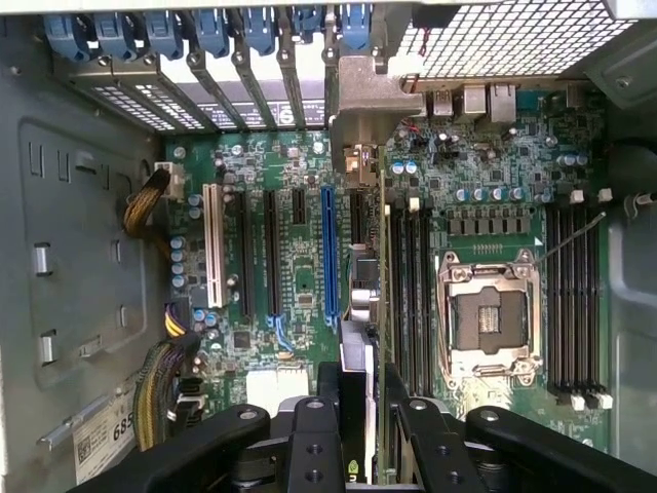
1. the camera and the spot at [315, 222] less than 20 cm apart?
no
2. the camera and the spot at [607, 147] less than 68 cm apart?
yes
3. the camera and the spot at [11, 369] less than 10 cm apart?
no
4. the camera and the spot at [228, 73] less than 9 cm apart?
no
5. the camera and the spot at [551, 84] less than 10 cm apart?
no
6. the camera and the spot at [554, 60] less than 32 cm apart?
yes
